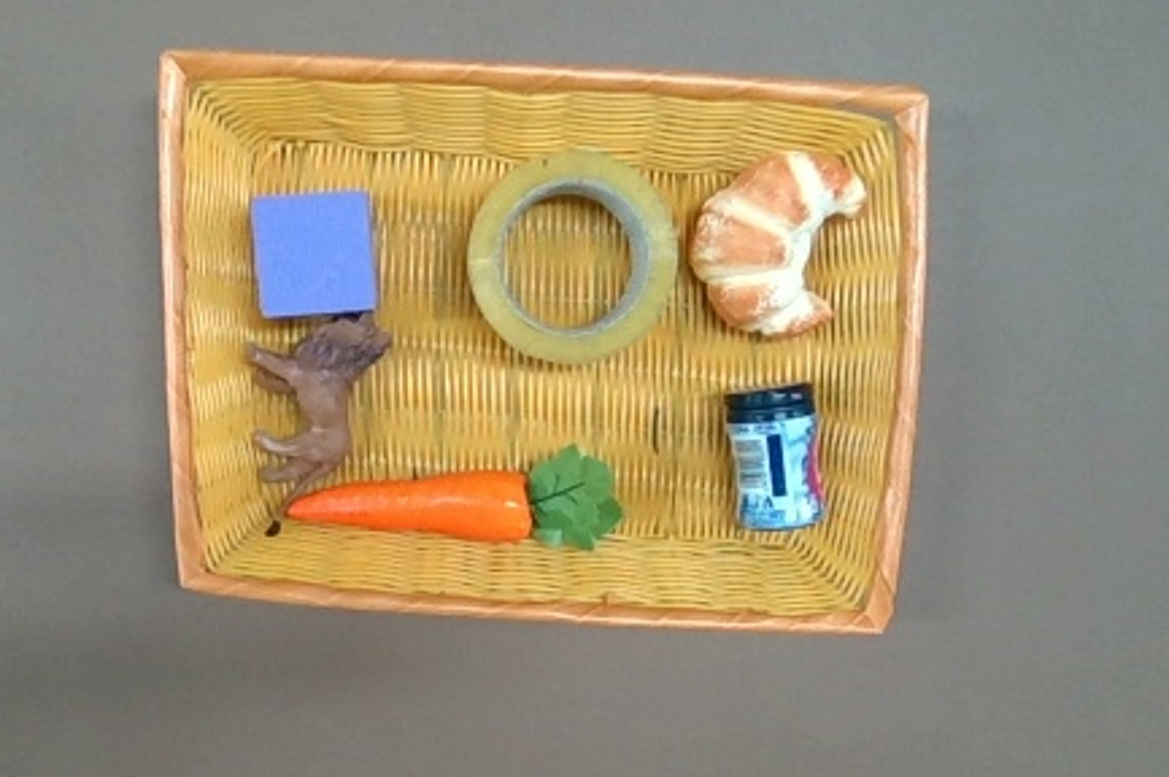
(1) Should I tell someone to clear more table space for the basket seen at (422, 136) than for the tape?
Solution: Yes
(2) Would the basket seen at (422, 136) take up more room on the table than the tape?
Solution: Yes
